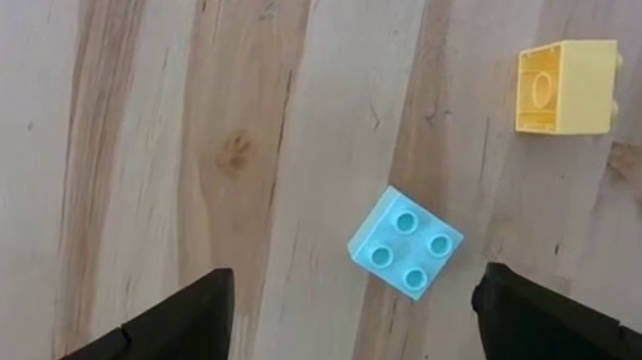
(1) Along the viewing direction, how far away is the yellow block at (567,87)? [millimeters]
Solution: 158mm.
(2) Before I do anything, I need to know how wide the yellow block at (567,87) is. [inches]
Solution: 1.4in.
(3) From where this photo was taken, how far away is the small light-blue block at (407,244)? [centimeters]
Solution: 17.8cm.
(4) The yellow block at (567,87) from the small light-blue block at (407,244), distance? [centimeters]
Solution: 7.7cm.
